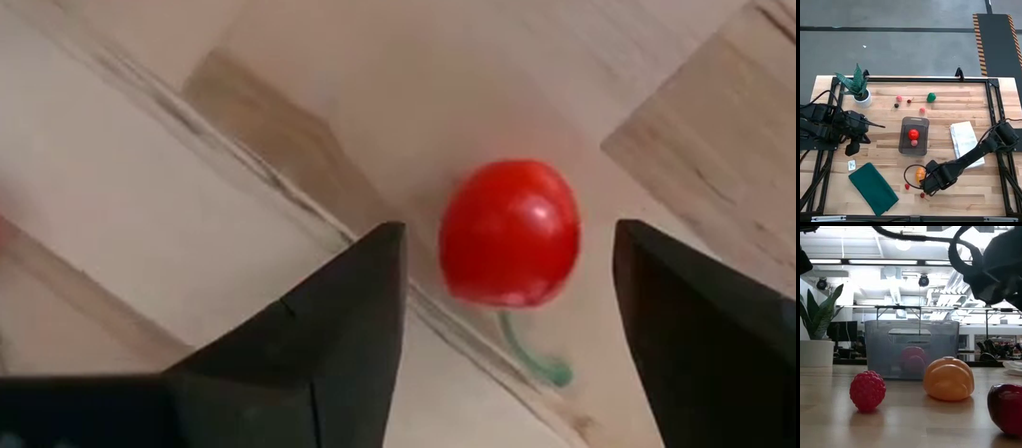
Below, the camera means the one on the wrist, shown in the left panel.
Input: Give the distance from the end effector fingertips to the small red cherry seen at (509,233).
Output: 1.1 centimetres
